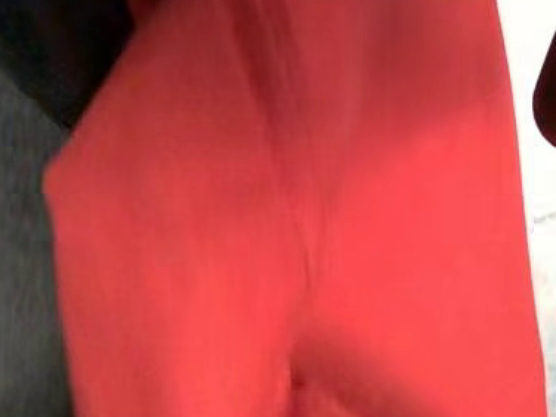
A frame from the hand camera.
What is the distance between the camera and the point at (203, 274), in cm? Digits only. 7.0
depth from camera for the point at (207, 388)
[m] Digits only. 0.072
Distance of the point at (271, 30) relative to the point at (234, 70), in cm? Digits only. 0.7
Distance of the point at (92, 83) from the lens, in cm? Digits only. 6.7
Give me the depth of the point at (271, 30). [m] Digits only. 0.068
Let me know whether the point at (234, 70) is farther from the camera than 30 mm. yes
